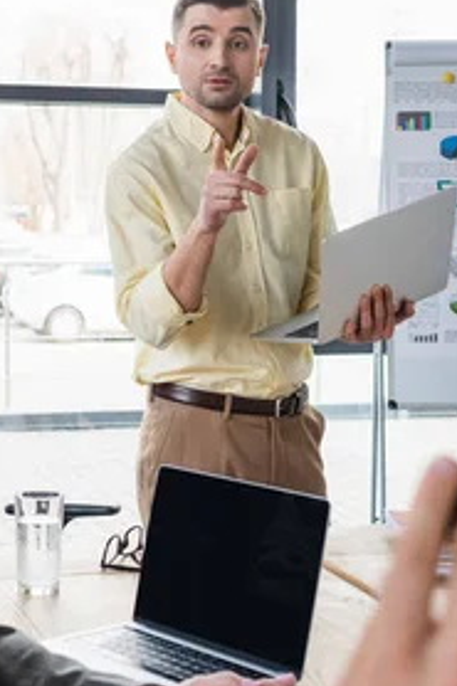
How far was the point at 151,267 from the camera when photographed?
3.01m

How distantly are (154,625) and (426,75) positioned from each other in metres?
2.28

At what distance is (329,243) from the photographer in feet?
7.83

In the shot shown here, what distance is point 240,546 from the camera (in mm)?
1665

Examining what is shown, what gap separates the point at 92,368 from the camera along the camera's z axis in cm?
400

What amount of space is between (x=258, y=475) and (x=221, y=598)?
1.40 m

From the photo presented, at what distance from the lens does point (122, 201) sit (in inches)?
121

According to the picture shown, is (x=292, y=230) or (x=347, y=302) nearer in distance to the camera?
(x=347, y=302)

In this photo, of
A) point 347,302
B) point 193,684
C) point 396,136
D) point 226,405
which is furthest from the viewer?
point 396,136

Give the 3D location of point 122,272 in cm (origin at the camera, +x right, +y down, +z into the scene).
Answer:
(-23, -15, 305)

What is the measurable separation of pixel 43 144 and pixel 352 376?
115 cm

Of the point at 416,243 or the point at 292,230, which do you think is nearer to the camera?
the point at 416,243

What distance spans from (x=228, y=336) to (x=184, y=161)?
1.40 feet

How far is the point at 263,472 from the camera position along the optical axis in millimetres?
3085

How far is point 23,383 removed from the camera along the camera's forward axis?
400 centimetres

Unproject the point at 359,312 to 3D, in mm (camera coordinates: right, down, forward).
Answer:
(246, -58, 2674)

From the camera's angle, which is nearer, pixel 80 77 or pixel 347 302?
pixel 347 302

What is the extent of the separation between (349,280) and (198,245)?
0.39 metres

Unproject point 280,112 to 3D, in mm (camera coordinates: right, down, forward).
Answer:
(143, -639, 3917)

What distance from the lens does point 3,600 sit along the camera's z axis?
199cm

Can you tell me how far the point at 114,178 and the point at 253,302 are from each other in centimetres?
41

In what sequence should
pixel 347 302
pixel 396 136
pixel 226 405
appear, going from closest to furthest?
pixel 347 302
pixel 226 405
pixel 396 136

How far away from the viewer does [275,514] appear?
1644mm
